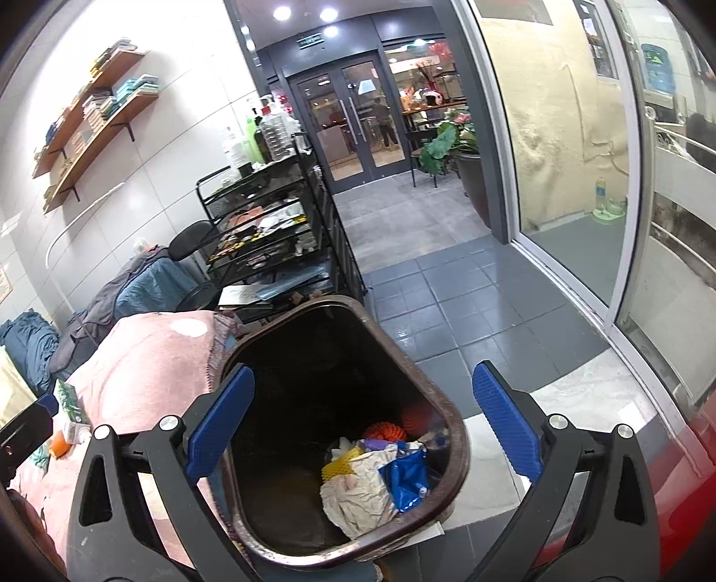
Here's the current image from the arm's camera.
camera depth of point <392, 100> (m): 3.41
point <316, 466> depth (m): 0.42
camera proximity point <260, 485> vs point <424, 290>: point <260, 485>
